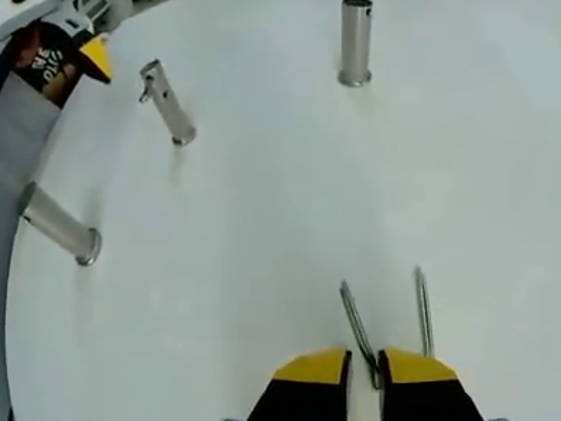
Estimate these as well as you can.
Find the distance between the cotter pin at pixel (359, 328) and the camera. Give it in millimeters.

roughly 123 mm

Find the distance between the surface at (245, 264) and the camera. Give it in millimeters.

roughly 149 mm

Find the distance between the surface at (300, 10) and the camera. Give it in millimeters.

roughly 291 mm

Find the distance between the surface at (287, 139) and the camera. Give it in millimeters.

roughly 186 mm

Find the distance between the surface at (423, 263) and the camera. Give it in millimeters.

roughly 131 mm

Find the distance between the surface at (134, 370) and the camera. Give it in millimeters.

roughly 131 mm

